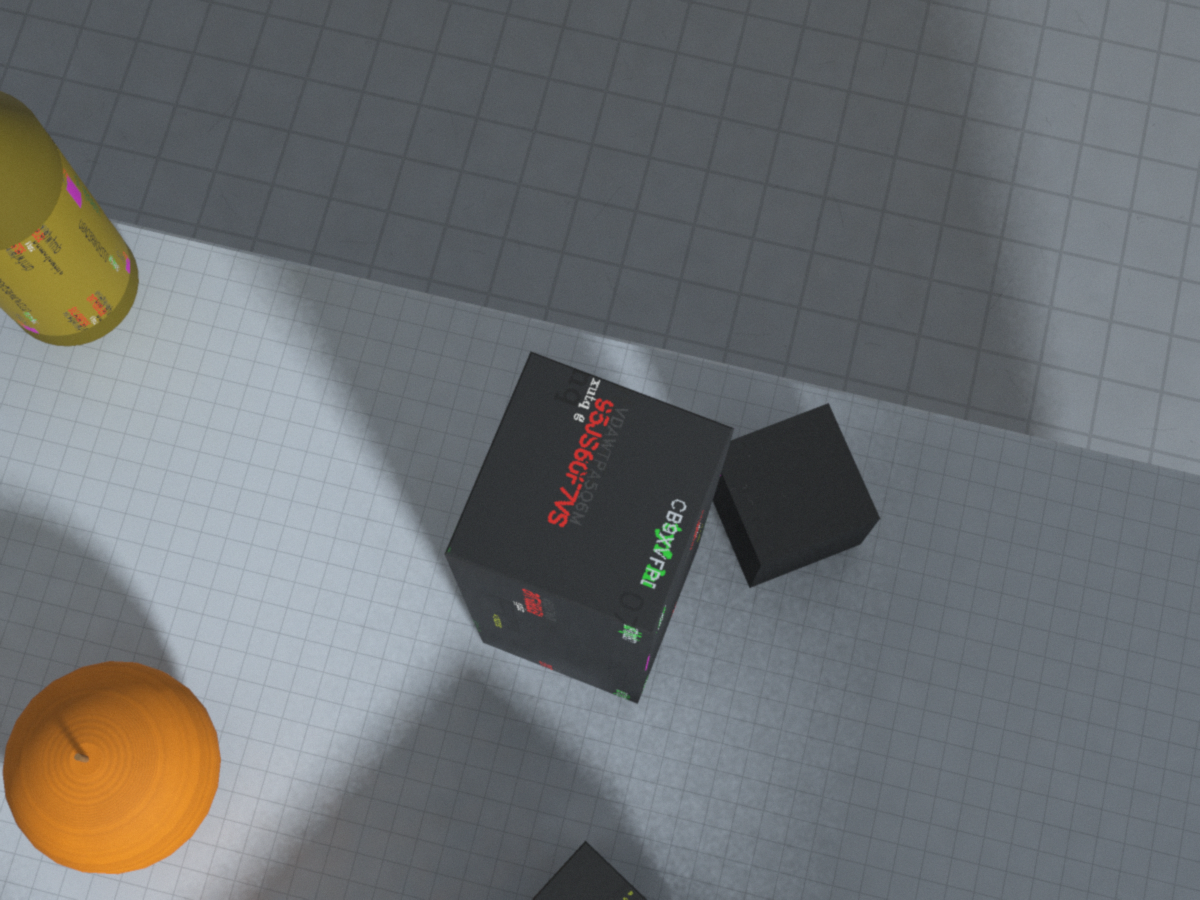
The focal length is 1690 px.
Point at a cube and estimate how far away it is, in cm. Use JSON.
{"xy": [792, 496], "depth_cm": 67.4}
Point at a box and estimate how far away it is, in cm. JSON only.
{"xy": [585, 524], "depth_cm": 52.8}
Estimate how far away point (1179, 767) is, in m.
0.70
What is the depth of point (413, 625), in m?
0.71
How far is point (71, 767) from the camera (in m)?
0.62
